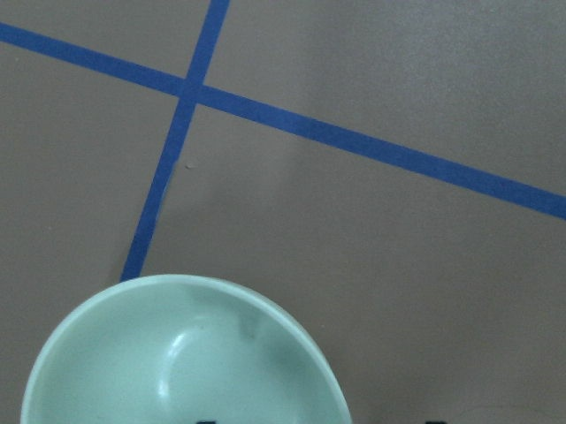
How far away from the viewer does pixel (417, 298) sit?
roughly 19.7 cm
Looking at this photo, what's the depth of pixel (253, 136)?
roughly 20.8 cm
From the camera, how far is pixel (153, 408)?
roughly 20.4 cm
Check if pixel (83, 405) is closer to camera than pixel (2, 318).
yep
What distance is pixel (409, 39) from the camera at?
roughly 19.5 cm
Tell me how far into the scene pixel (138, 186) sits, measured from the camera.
roughly 21.7 cm
